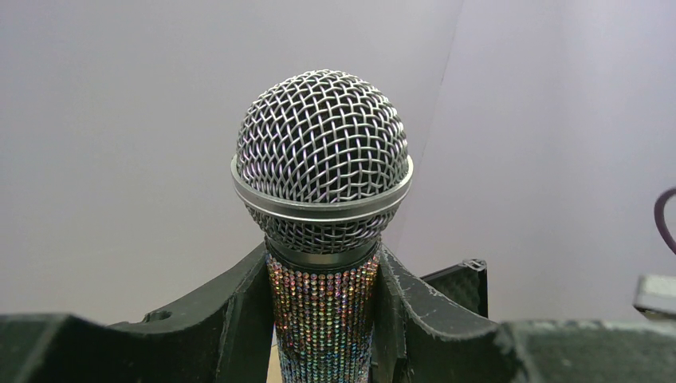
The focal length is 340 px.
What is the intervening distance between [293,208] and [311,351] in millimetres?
60

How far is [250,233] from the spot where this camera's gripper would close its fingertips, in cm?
42.8

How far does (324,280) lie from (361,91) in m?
0.053

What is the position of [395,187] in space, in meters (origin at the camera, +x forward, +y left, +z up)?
(0.087, -0.013, 0.002)

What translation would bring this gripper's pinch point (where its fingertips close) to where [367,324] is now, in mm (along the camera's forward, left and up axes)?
(-31, -16, -20)

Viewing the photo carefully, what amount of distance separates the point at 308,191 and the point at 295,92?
0.025 metres

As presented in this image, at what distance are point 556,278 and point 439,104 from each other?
43.6 cm

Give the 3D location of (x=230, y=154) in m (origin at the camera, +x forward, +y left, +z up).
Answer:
(0.479, 0.158, 0.056)

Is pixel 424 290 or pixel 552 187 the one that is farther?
pixel 552 187

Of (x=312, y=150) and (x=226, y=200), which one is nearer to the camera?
(x=312, y=150)

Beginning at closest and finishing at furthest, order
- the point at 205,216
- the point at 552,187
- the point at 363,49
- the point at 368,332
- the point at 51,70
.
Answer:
the point at 368,332, the point at 51,70, the point at 205,216, the point at 363,49, the point at 552,187

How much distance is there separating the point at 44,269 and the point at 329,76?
0.441m

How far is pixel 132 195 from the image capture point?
0.408m

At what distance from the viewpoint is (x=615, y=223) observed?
58.2 cm

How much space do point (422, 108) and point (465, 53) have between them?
0.473 ft

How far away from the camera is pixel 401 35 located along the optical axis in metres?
0.635

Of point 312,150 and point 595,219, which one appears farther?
point 595,219

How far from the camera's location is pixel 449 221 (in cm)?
80.1

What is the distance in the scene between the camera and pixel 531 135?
65.9cm

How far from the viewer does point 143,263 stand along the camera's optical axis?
0.443 m

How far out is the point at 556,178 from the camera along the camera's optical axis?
2.089ft

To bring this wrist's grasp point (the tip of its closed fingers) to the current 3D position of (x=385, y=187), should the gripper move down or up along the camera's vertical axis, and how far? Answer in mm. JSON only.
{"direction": "up", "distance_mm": 26}

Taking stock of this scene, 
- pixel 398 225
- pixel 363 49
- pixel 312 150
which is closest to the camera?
pixel 312 150

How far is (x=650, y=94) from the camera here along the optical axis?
1.751 ft

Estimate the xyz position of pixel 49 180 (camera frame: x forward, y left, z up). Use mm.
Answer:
(348, 302, 14)

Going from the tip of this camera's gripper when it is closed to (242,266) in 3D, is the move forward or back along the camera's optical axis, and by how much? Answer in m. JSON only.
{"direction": "back", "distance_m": 0.035}

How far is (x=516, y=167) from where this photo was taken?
684 mm
